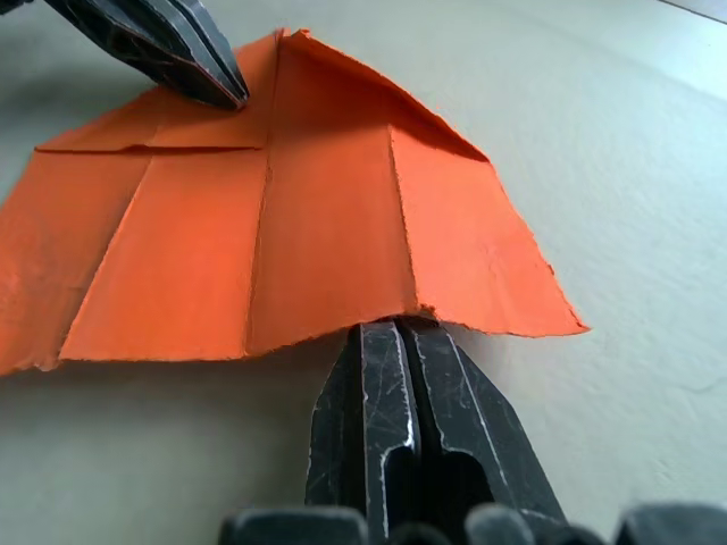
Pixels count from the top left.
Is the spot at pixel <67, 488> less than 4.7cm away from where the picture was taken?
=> No
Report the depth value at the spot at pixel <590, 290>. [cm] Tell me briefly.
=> Around 12.2cm.
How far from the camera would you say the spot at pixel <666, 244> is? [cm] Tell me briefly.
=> That's 13.1cm.
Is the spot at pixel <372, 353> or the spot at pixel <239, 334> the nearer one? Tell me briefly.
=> That would be the spot at pixel <372, 353>.
